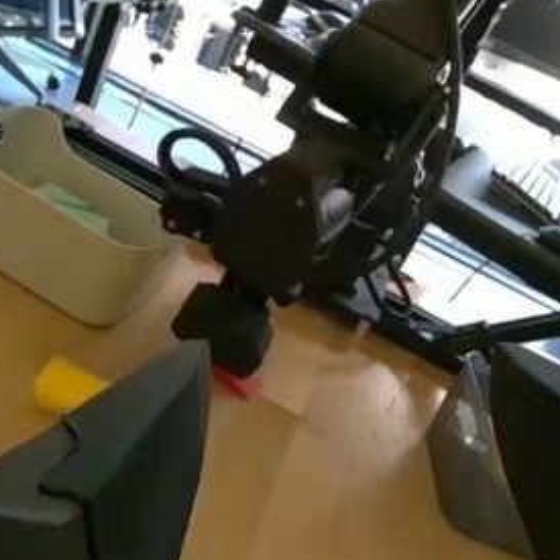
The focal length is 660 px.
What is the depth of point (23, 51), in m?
3.222
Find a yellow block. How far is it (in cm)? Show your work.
Location: (68, 385)
Endpoints: (54, 412), (78, 369)
Size in pixels = √((78 − 54)² + (412 − 369)²) = 49 px
Physical size ≈ 3.5 cm
Depth = focal length × physical size / size in pixels = 660 × 3.5 / 49 = 47.1 cm
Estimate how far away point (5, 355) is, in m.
0.452
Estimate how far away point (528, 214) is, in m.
1.123
